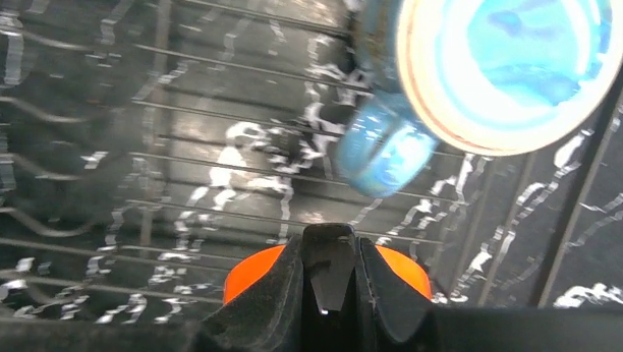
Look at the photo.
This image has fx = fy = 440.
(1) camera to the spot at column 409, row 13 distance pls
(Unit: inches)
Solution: It's about 5.7 in away.
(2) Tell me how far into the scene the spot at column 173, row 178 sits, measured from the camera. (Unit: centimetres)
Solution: The spot at column 173, row 178 sits about 29.8 cm away.
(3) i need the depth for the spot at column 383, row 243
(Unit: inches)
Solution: It's roughly 12.6 in from the lens.
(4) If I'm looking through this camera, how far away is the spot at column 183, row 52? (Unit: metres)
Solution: Approximately 0.275 m.
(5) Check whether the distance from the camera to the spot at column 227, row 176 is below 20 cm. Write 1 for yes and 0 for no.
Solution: 0
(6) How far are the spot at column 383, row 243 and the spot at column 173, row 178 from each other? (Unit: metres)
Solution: It's about 0.153 m.
